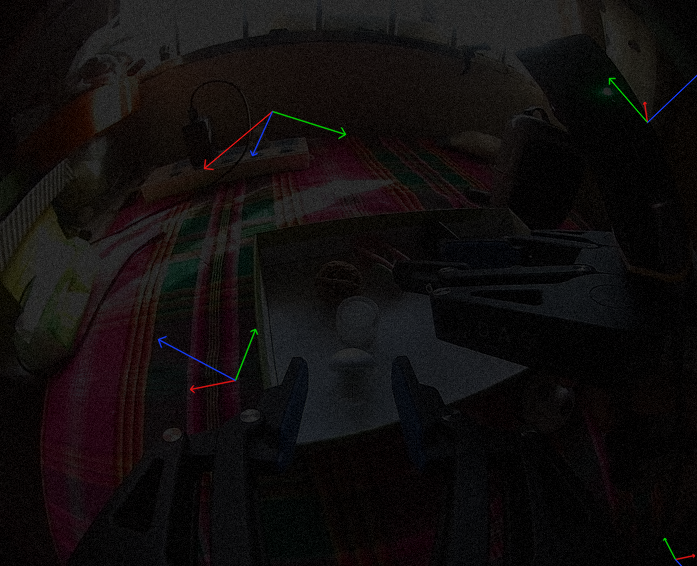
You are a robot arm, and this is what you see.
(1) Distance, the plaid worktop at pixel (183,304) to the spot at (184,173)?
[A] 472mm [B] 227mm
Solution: [B] 227mm
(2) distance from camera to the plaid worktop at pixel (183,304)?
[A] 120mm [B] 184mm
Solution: [B] 184mm
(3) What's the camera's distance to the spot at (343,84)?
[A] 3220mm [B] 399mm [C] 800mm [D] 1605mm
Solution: [B] 399mm
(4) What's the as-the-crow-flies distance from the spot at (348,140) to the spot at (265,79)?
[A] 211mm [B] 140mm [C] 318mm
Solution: [A] 211mm
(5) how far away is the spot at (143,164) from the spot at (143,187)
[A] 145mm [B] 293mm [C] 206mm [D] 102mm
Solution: [C] 206mm
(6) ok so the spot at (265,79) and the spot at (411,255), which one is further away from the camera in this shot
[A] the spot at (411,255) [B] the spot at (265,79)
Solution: [B] the spot at (265,79)
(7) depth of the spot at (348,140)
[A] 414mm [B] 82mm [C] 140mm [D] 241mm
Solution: [A] 414mm
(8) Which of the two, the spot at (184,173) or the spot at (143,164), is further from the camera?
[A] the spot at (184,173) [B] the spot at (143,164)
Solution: [B] the spot at (143,164)
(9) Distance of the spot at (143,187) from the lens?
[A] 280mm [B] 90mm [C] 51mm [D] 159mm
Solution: [A] 280mm
